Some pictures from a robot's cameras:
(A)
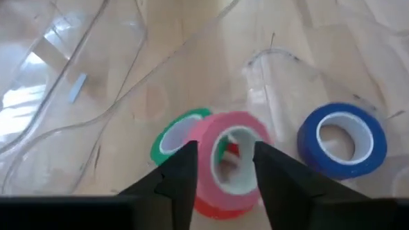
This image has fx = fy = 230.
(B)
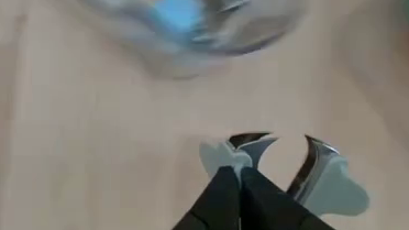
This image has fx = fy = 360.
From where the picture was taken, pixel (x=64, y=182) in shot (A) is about 22.4 centimetres away.
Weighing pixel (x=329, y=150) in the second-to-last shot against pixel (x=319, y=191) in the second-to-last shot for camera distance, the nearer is pixel (x=319, y=191) in the second-to-last shot.
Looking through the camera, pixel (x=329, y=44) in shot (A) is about 24.6 centimetres away.
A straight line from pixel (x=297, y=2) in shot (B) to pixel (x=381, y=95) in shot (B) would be 8.7 centimetres long.
